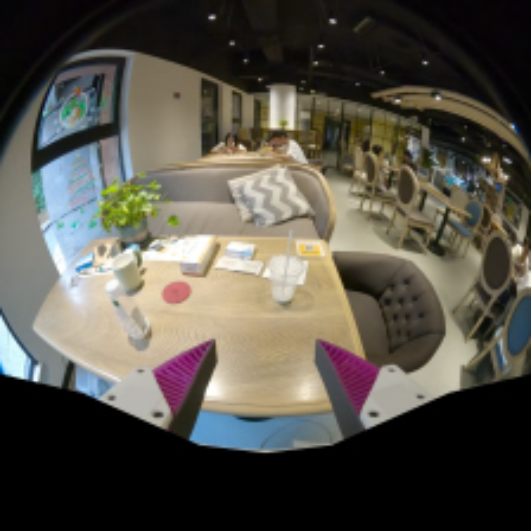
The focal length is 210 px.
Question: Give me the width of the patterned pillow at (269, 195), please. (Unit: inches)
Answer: Something like 17.1 inches.

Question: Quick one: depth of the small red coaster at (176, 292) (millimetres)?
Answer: Its depth is about 557 millimetres.

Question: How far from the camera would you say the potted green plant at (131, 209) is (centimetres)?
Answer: Somewhere near 63.8 centimetres.

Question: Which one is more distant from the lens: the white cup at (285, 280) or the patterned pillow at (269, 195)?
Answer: The patterned pillow is farther.

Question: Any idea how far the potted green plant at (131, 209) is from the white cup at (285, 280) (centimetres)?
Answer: My estimate is 61.9 centimetres.

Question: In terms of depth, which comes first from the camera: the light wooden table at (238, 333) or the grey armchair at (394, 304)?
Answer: The light wooden table is in front.

